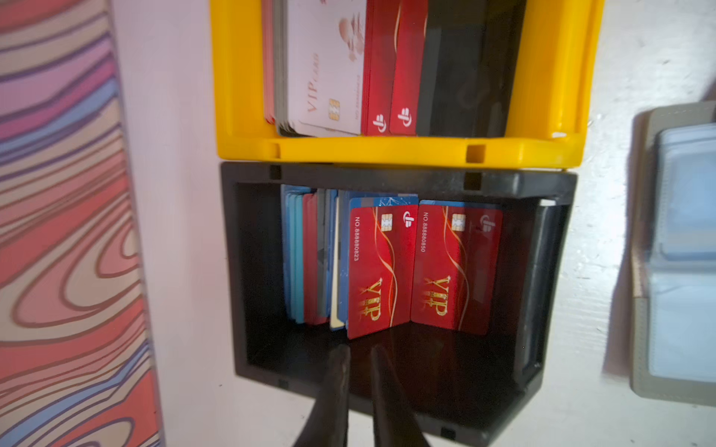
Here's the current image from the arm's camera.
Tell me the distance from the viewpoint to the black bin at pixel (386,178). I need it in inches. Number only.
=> 4.3
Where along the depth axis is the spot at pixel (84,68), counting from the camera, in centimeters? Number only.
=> 25.0
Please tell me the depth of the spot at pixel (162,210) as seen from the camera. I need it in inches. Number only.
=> 10.2
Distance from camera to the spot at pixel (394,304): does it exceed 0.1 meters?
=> yes
